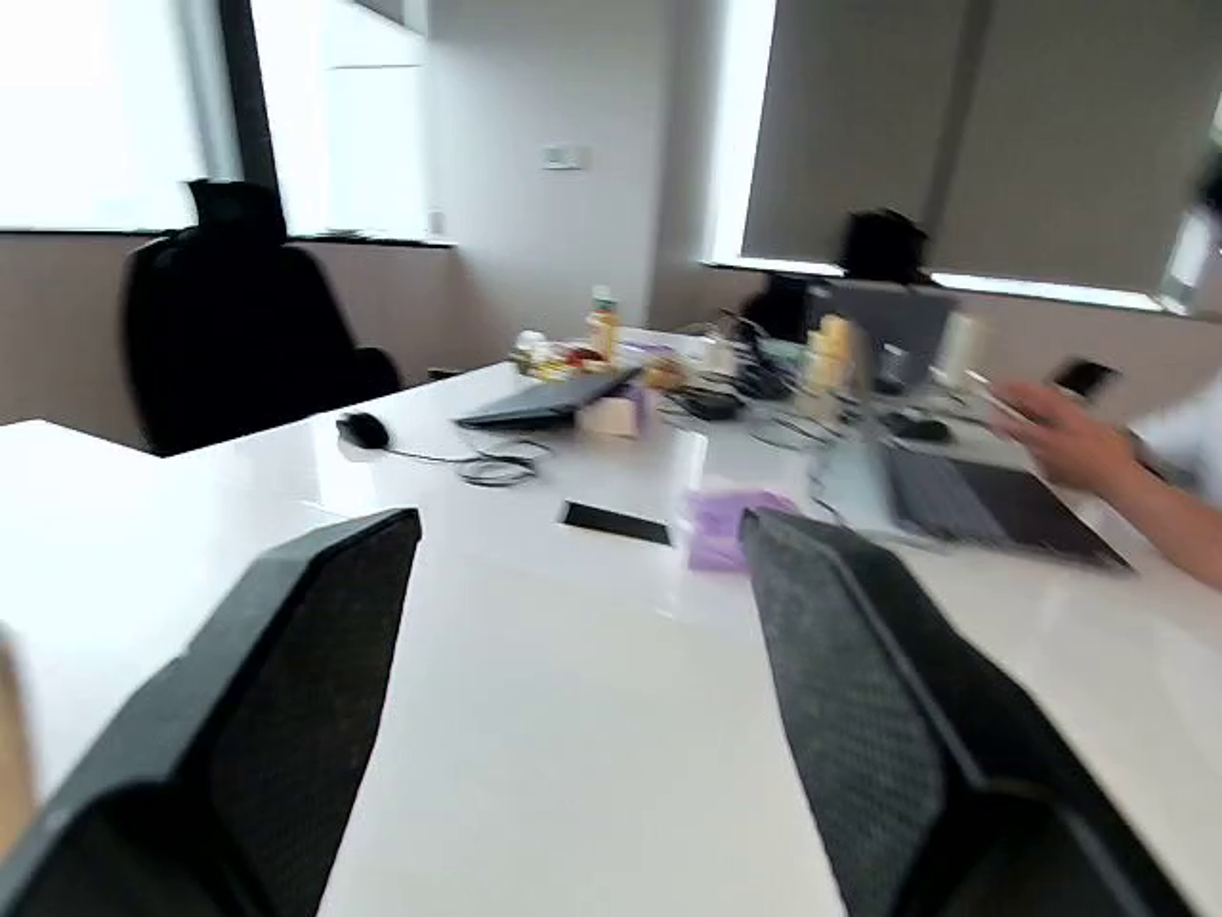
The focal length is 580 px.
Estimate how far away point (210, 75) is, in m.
1.615
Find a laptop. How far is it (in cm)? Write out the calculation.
Pixel: (558, 402)
Endpoints: (457, 422), (613, 392)
Apparent size = sqrt((613 - 457)**2 + (422 - 392)**2) = 159 px
Real size ~ 24.5 cm
Depth = focal length * real size / apparent size = 580 * 24.5 / 159 = 89.4 cm
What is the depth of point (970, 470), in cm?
89.3
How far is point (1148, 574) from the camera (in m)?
0.646
